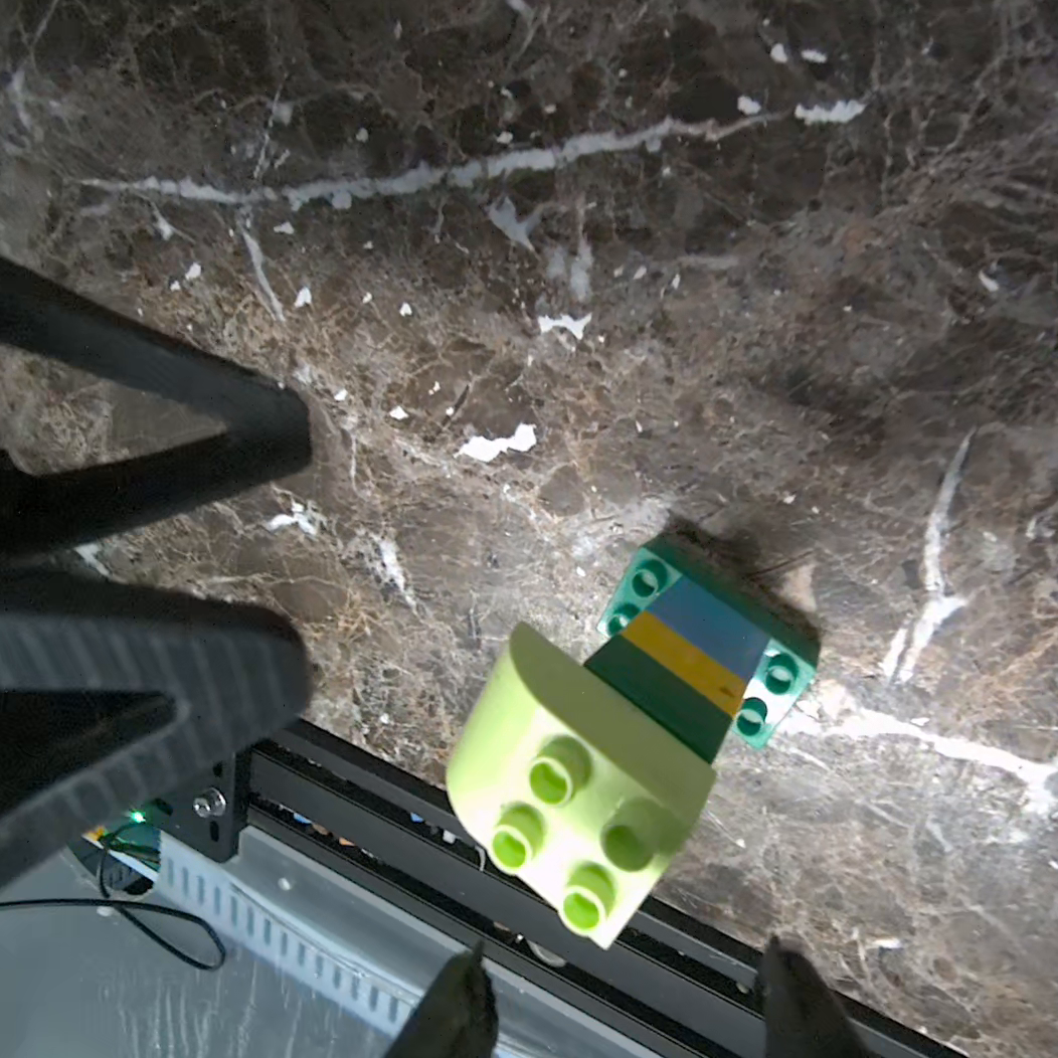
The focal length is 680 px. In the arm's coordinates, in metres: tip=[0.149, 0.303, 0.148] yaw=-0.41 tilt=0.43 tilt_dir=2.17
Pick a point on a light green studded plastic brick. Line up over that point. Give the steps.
Light green studded plastic brick: pixel (577, 790)
Spot straight below the gripper: (664, 891)
Error right in the image ≈ -0.017 m
Error up in the image ≈ 0.013 m
Image right, in the arm's axes = (cos(yaw), sin(yaw)) = (cos(-0.41), sin(-0.41)) = (0.917, -0.399)
Image up, in the arm's axes = (-sin(yaw), cos(yaw)) = (0.399, 0.917)
Move = error right × image right + error up × image up = -0.017 × (0.917, -0.399) + 0.013 × (0.399, 0.917) = (-0.010, 0.019) m
New position = tip + move = (0.149, 0.303) + (-0.010, 0.019) = (0.139, 0.322) m
Distance to move = √((-0.010)² + 0.019²) = 0.021 m
Lined up before the move (within 0.02 m)? 0.021 ≥ 0.02, so no
